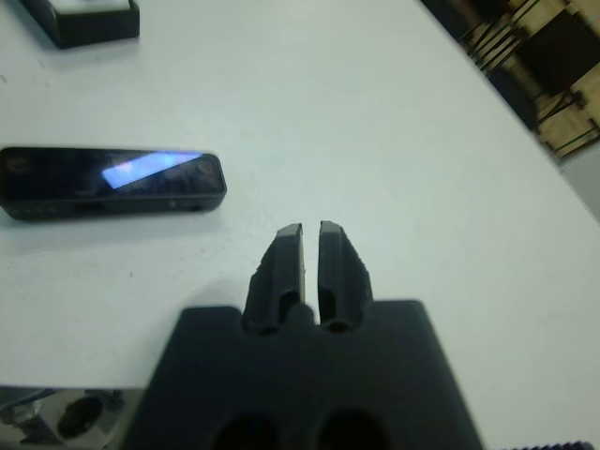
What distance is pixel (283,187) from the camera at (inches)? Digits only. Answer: 7.5
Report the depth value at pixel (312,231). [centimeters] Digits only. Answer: 18.7
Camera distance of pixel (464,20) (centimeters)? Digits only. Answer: 184.6
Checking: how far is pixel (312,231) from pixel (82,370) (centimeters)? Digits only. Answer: 13.4
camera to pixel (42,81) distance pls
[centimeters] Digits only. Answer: 14.0
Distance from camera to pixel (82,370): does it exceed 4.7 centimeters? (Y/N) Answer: Y
